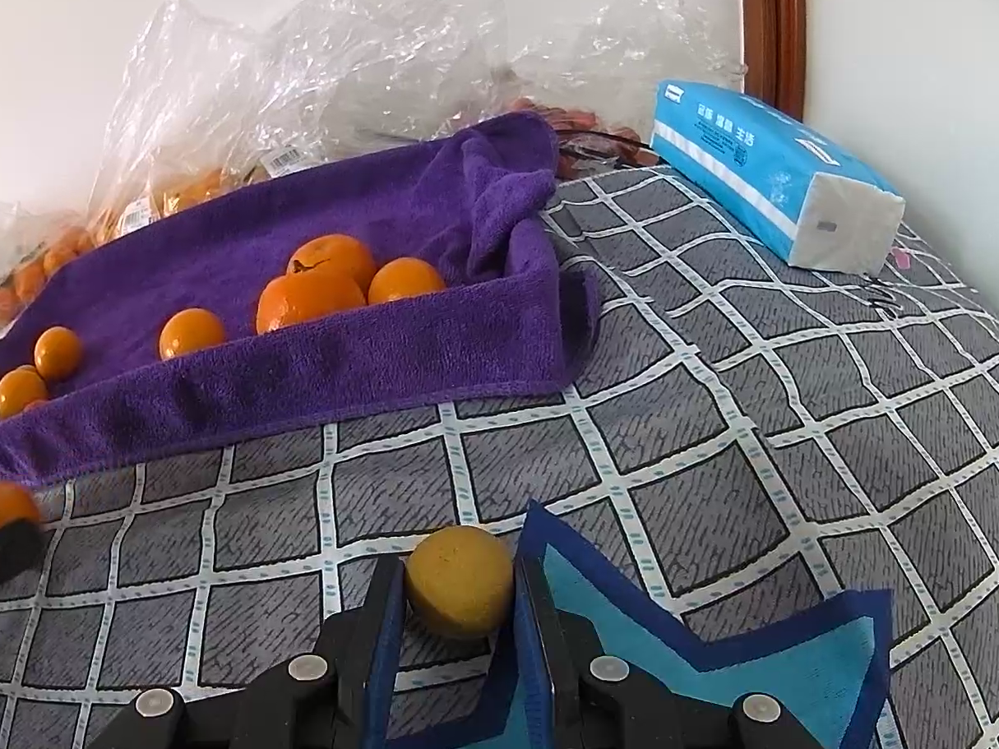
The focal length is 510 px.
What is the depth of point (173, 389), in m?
0.158
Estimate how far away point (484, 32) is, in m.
0.245
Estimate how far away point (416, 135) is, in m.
0.322
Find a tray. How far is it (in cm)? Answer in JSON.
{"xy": [318, 386], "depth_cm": 16.4}
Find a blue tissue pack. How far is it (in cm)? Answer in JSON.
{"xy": [770, 173], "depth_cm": 18.3}
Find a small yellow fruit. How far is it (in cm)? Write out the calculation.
Location: (460, 580)
Endpoints: (457, 525), (460, 639)
Size in the image = √((460 − 457)² + (639 − 525)²) = 114 px
Real size ≈ 2.6 cm
Distance from the camera = focal length × real size ÷ size in the image = 510 × 2.6 ÷ 114 = 11.6 cm
